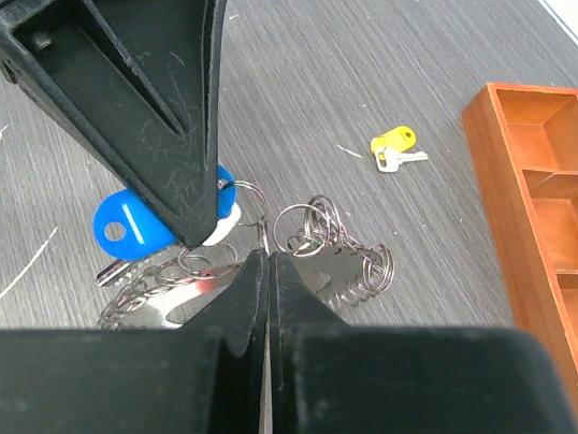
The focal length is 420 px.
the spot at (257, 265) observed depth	12.6 cm
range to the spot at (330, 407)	3.2 cm
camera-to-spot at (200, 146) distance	13.5 cm
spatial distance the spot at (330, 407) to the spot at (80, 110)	11.5 cm
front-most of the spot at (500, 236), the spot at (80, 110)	the spot at (80, 110)
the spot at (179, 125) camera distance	13.1 cm
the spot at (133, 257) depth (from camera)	13.2 cm
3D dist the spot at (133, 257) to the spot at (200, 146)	4.1 cm
